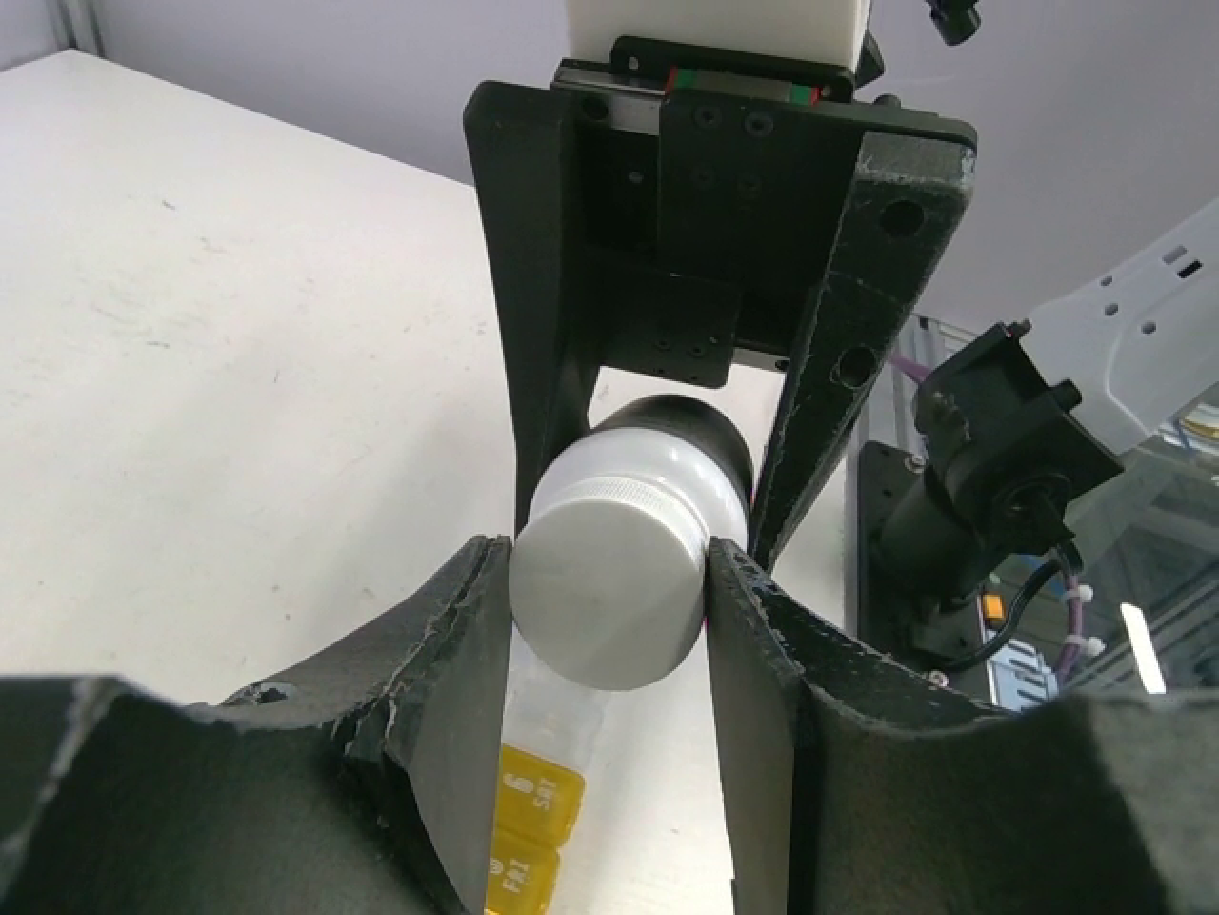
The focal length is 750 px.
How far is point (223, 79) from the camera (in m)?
0.652
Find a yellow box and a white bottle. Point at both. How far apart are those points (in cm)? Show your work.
Yellow box: pixel (539, 799), depth ≈ 27.7 cm
White bottle: pixel (629, 509), depth ≈ 13.4 cm
Difference across the image ≈ 12.0 cm
Depth difference = 27.7 − 13.4 = 14.3 cm
Straight-line distance = √(difference across the image² + depth difference²) = √(12.0² + 14.3²) = 18.7 cm
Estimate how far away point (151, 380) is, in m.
0.402
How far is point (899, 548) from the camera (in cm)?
41.5
